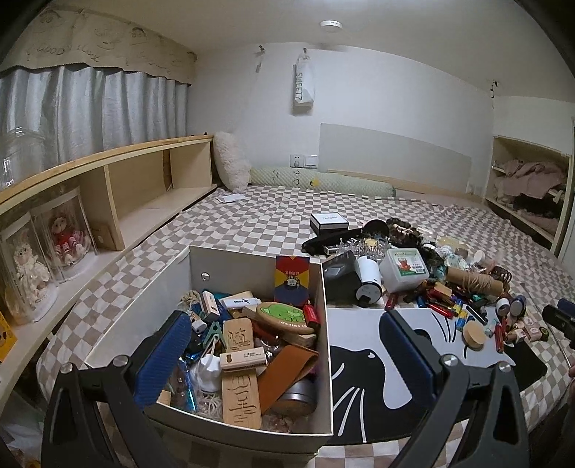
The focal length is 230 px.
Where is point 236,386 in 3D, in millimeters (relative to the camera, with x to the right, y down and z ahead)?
(-59, 175, 213)

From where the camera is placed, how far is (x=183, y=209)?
869 mm

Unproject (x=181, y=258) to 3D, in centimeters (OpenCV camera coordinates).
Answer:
(-19.5, 4.2, 38.1)

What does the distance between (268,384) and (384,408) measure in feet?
0.603

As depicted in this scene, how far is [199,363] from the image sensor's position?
229mm

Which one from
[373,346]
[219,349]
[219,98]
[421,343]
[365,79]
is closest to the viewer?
[421,343]

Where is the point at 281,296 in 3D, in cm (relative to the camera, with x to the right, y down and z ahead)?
(-0.9, 10.7, 37.9)

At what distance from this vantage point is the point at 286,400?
19.8 centimetres

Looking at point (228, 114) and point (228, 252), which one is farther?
point (228, 114)

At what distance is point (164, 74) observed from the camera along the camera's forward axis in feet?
2.890

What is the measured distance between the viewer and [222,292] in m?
0.443

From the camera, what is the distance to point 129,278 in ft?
1.470

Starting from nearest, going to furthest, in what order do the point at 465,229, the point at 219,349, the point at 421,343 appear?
the point at 421,343
the point at 219,349
the point at 465,229

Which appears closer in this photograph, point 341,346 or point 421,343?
point 421,343

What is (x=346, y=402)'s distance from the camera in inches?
9.96

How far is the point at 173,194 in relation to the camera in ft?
3.412

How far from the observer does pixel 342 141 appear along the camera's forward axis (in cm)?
129.7

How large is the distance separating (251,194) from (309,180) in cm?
37.1

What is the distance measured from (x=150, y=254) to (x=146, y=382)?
597 millimetres

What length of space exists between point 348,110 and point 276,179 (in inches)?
24.90

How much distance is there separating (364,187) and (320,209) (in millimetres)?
420

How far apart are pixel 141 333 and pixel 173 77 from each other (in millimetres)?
1361
